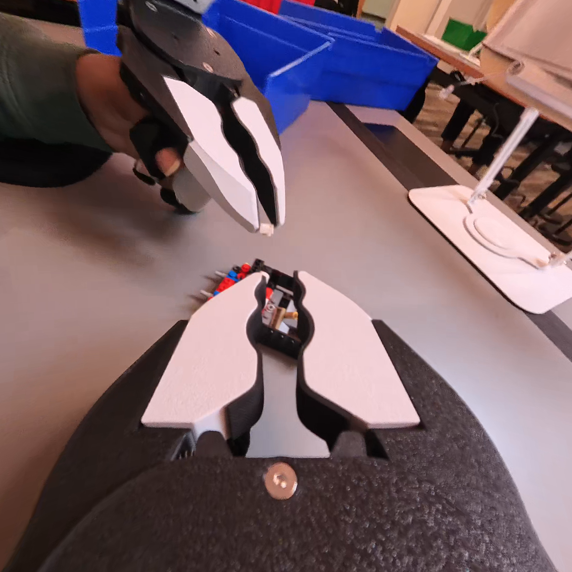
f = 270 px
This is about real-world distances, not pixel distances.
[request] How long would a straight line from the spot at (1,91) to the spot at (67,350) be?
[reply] 201 millimeters
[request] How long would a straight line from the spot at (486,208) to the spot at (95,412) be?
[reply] 544 millimeters
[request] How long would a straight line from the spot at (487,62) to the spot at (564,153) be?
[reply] 3358 millimeters
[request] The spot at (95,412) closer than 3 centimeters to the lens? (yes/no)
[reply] No
